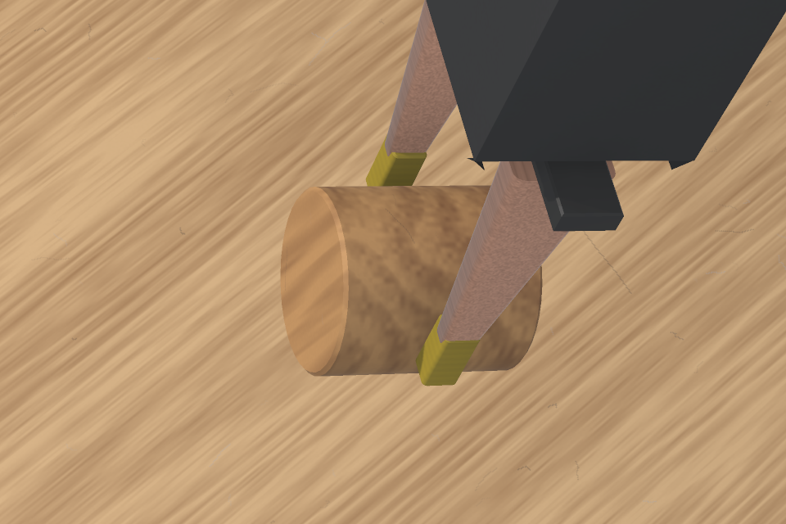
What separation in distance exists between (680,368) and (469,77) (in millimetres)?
305

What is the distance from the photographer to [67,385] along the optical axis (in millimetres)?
886

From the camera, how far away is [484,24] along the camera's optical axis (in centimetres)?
60.0

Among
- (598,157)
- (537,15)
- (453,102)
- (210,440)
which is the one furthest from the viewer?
(210,440)

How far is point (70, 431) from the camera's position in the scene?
878 mm

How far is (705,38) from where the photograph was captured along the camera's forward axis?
588 millimetres

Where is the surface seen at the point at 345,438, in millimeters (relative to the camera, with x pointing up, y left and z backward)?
(-51, 14, -880)

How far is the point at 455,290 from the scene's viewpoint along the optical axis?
2.174 feet

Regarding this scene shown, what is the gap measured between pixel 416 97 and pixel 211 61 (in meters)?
0.271

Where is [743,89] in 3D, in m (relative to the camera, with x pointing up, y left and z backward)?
(0.054, -0.110, -0.949)

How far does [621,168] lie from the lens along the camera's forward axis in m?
0.932

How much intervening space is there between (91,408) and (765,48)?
9.61 inches

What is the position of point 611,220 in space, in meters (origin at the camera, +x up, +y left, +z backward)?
(0.008, -0.044, -0.615)

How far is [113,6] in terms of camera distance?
37.69 inches

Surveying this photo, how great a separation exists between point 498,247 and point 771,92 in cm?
32.6

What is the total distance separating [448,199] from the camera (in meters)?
0.695

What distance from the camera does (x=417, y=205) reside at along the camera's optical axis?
690 mm

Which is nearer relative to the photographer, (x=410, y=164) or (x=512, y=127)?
(x=512, y=127)

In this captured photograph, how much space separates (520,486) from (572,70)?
30.5 centimetres

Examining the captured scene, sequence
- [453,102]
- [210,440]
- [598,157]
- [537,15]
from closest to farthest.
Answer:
1. [537,15]
2. [598,157]
3. [453,102]
4. [210,440]

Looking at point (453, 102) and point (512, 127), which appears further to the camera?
point (453, 102)

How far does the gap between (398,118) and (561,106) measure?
0.102m
